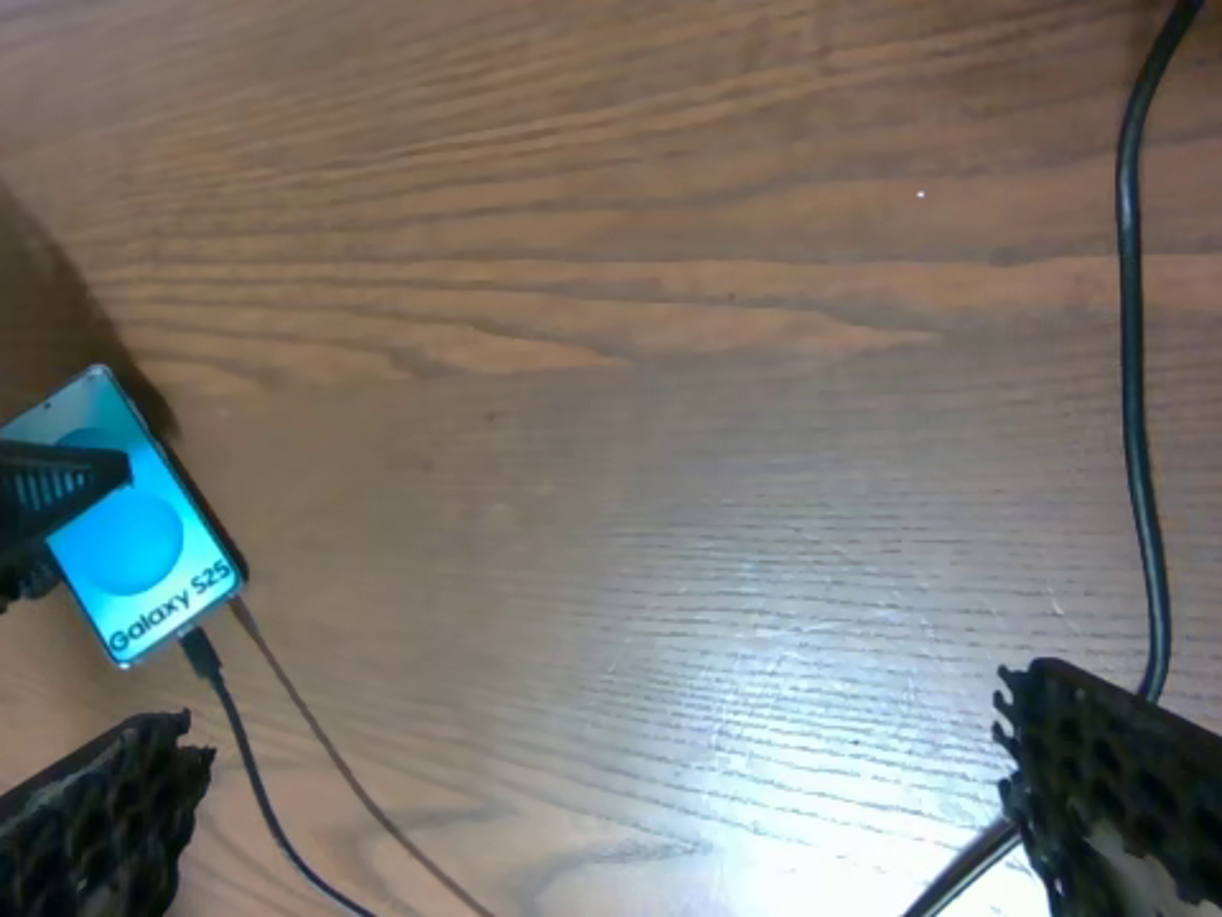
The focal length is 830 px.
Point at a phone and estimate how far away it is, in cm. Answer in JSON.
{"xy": [143, 551], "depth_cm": 39.4}
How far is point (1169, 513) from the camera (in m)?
0.223
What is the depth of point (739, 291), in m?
0.272
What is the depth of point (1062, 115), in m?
0.225
